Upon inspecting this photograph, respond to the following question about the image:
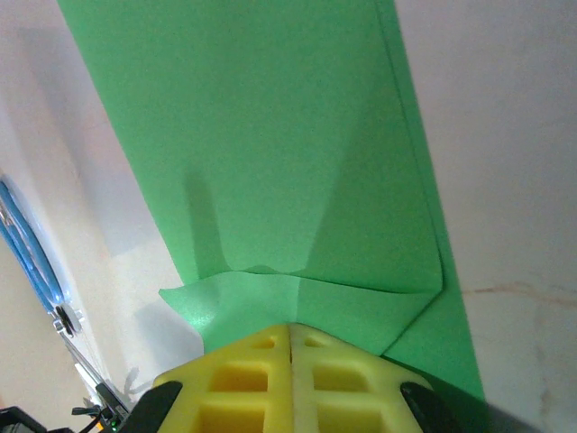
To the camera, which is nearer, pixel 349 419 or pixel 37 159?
pixel 349 419

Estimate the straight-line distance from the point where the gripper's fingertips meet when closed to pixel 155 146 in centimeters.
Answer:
7.0

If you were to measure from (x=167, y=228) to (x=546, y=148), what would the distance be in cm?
11.2

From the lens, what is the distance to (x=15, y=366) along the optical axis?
579 mm

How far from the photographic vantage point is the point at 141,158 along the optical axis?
11.8 cm

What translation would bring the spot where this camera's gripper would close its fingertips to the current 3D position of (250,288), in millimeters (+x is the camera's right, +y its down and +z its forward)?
(-12, -14, 6)

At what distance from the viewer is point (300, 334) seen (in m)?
0.08

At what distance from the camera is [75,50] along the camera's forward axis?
122 millimetres

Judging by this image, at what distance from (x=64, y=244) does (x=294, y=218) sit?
0.886 feet

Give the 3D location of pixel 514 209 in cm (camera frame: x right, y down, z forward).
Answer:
(3.0, -0.1, 4.6)

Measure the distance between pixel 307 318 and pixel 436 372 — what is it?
3.1cm

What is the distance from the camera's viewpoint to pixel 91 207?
183mm

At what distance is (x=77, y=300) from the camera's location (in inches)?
13.66

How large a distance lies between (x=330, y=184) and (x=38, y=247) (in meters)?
0.42

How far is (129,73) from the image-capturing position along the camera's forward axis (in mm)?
102

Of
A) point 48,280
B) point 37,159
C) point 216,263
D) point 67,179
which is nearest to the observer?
point 216,263

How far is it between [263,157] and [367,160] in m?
0.03

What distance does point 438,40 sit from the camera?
44mm

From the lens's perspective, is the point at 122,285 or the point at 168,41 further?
the point at 122,285

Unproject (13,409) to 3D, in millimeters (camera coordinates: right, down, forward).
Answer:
(-99, 70, 128)

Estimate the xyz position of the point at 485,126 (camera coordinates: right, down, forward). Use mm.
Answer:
(25, -11, 44)

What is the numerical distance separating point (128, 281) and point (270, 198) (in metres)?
0.14

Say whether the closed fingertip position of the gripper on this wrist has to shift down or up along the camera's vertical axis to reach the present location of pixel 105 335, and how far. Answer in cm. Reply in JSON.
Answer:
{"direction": "down", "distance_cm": 6.9}

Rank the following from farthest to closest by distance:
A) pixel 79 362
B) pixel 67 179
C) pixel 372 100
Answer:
pixel 79 362
pixel 67 179
pixel 372 100

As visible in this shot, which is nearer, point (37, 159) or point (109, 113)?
point (109, 113)

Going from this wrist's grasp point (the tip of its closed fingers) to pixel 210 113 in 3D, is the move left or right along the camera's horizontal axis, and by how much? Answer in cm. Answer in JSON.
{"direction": "left", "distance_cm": 1.9}

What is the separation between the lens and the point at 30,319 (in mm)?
587
